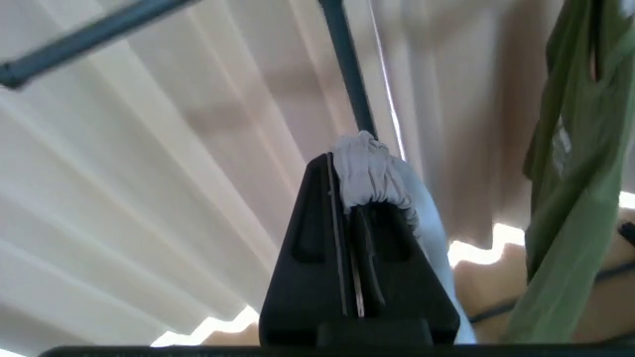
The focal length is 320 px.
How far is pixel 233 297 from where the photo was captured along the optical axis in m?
1.119

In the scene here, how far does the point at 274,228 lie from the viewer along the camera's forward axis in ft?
2.925

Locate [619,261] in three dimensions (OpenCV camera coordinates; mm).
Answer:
(884, 249, 935)

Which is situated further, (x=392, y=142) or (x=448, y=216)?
(x=448, y=216)

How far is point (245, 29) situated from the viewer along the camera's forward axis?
538 mm

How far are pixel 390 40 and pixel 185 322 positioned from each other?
46.20 inches

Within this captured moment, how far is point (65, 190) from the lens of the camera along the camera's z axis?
26.45 inches

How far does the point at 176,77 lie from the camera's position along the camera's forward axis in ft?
1.860

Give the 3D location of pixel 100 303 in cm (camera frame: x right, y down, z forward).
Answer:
(-68.2, 40.2, 100.0)

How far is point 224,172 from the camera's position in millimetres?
728

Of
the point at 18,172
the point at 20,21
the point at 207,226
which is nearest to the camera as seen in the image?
the point at 20,21

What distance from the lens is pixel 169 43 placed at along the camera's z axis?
0.528m

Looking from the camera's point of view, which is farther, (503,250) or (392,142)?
(503,250)

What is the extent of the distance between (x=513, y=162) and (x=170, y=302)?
114.0cm

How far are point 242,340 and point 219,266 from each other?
42.9 cm

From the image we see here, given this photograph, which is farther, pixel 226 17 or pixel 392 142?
pixel 392 142

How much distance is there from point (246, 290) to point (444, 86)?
877 millimetres

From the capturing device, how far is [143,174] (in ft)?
2.262

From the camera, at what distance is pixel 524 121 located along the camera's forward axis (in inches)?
30.25

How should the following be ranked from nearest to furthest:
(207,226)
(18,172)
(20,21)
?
(20,21)
(18,172)
(207,226)

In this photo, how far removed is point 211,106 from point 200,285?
65.4 cm

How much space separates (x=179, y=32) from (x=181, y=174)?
0.309 metres

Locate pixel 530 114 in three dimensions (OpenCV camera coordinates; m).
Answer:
(0.502, -0.147, 0.755)
